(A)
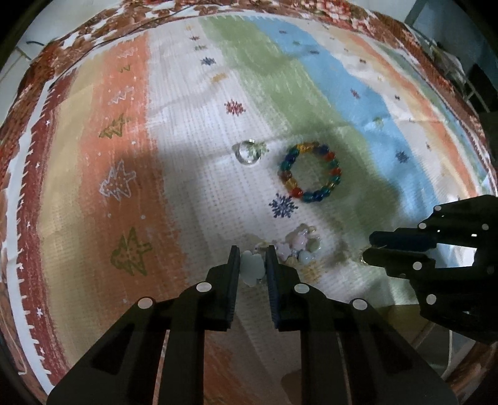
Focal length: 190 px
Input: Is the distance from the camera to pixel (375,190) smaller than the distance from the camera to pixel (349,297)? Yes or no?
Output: No.
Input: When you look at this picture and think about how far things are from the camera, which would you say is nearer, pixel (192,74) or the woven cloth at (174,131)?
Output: The woven cloth at (174,131).
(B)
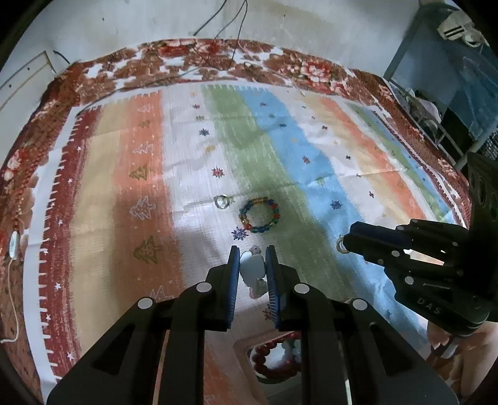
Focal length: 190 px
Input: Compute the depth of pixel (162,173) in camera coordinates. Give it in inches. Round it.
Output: 12 inches.
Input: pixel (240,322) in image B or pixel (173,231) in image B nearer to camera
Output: Pixel (240,322) in image B.
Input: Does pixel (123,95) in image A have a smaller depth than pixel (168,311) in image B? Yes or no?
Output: No.
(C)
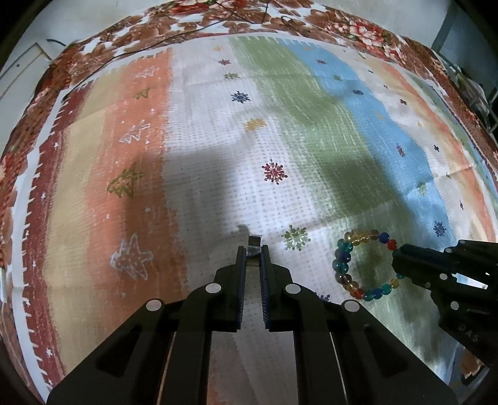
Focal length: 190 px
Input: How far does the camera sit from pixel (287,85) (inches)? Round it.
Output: 9 inches.
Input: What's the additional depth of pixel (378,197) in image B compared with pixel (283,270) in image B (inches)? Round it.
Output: 12 inches.
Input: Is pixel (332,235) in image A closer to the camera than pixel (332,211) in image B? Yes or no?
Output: Yes.
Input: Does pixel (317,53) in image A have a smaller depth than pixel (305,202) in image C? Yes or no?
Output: No.
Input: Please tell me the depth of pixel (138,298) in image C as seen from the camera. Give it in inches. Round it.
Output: 5 inches.
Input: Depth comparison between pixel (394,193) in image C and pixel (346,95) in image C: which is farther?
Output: Pixel (346,95) in image C.
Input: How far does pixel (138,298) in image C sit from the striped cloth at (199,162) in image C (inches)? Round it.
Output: 5 inches.
